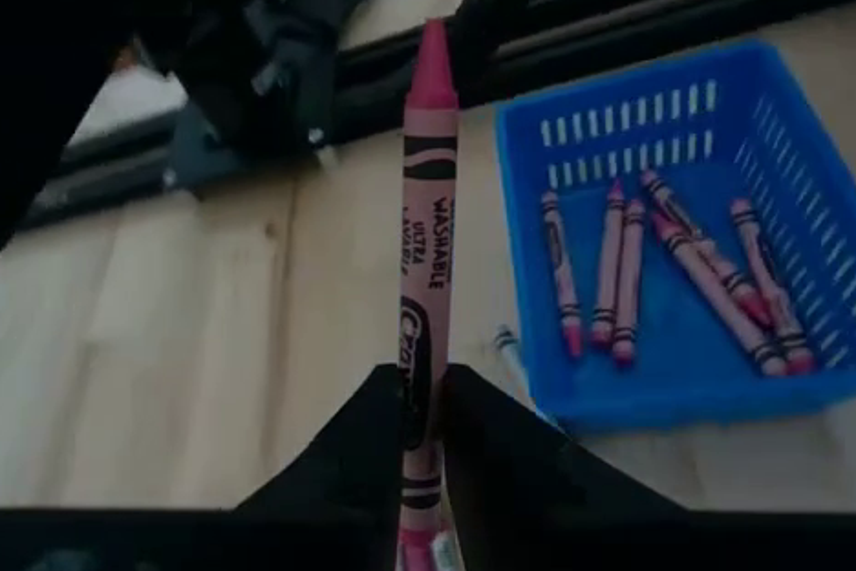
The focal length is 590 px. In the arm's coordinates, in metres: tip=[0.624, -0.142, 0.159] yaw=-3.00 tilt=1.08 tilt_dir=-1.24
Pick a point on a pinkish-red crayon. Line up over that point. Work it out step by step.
Pinkish-red crayon: at (423, 198)
Where the gripper would land: (427, 396)
Error right in the picture ≈ 0.009 m
Error up in the picture ≈ 0.014 m
Picture right, in the arm's axes = (cos(yaw), sin(yaw)) = (cos(-3.00), sin(-3.00)) = (-0.990, -0.141)
Picture up, in the arm's axes = (-sin(yaw), cos(yaw)) = (0.141, -0.990)
Move = error right × picture right + error up × picture up = 0.009 × (-0.990, -0.141) + 0.014 × (0.141, -0.990) = (-0.007, -0.015) m
Target = tip + move = (0.624, -0.142) + (-0.007, -0.015) = (0.617, -0.157) m
Distance to move = √((-0.007)² + (-0.015)²) = 0.017 m
Lined up already (within 0.02 m)? 0.017 < 0.02, so yes
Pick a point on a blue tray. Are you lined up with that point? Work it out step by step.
Blue tray: at (853, 216)
Where the gripper would land: (427, 396)
Error right in the picture ≈ 0.127 m
Error up in the picture ≈ 0.086 m
Picture right, in the arm's axes = (cos(yaw), sin(yaw)) = (cos(-3.00), sin(-3.00)) = (-0.990, -0.141)
Picture up, in the arm's axes = (-sin(yaw), cos(yaw)) = (0.141, -0.990)
Move = error right × picture right + error up × picture up = 0.127 × (-0.990, -0.141) + 0.086 × (0.141, -0.990) = (-0.114, -0.103) m
Target = tip + move = (0.624, -0.142) + (-0.114, -0.103) = (0.510, -0.245) m
Distance to move = √((-0.114)² + (-0.103)²) = 0.154 m
Lined up (within 0.02 m)? 0.154 ≥ 0.02, so no
